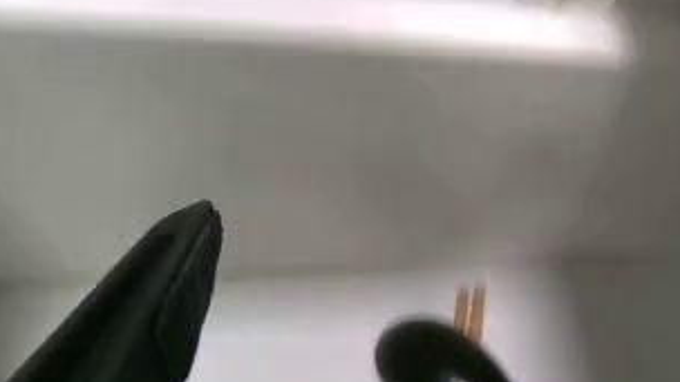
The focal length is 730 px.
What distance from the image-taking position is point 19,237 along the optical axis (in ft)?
0.865

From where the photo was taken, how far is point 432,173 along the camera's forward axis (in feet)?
0.821

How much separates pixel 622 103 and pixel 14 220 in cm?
19.9

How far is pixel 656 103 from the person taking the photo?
0.221 meters

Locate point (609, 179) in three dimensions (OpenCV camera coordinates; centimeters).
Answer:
(10.0, -0.4, 26.1)

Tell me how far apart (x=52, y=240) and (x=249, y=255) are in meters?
0.069

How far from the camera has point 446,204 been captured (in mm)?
272

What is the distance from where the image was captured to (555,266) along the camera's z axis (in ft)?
1.059

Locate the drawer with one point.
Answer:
[220, 10]

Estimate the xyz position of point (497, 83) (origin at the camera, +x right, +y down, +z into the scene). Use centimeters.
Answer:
(4.6, -3.1, 20.9)

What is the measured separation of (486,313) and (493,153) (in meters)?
0.101

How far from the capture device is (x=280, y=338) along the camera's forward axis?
0.988 feet

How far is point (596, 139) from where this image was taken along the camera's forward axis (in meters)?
0.236

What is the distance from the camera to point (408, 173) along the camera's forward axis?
0.819 feet

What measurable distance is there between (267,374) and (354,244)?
6.3 centimetres
